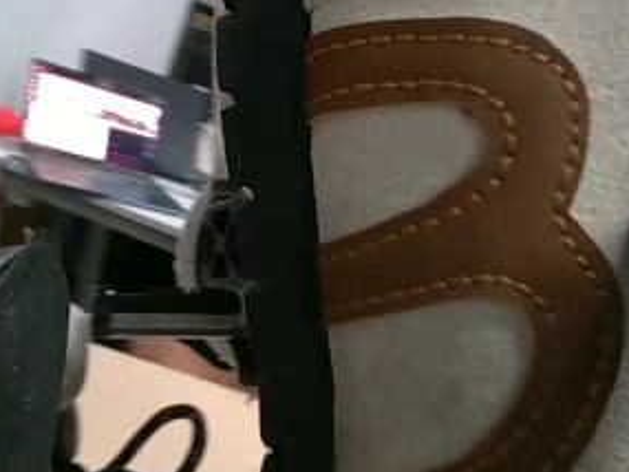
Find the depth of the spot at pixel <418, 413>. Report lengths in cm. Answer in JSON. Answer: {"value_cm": 10.3}
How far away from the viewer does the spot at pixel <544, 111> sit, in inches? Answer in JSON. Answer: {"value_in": 4.1}
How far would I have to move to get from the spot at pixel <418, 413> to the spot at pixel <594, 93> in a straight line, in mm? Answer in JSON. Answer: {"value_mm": 43}
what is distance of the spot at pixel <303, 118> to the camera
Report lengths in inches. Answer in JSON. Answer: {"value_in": 4.3}
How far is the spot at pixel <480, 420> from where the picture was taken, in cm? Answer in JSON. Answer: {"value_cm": 10.1}
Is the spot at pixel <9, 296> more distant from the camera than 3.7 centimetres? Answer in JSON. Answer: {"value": true}
